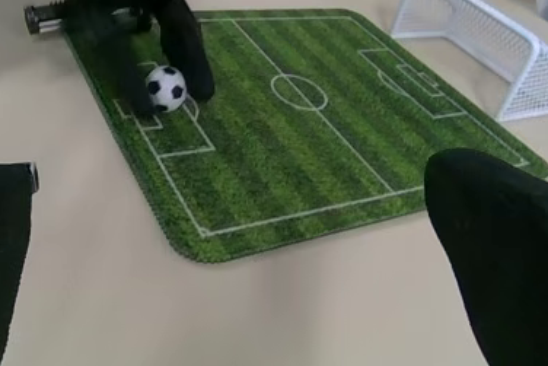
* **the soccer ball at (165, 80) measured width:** 1.8cm
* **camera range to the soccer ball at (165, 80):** 27.4cm
